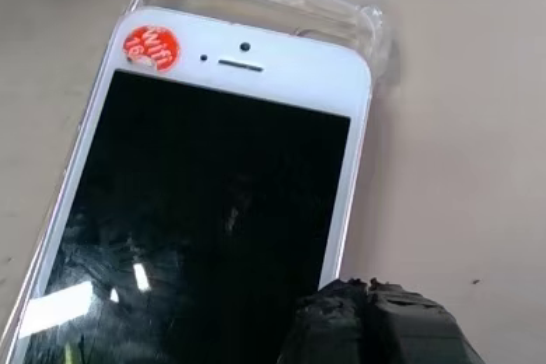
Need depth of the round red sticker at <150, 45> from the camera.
4.5 in
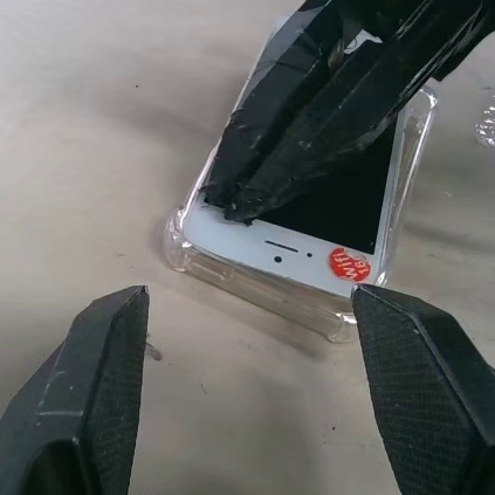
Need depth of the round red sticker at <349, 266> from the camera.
4.8 in
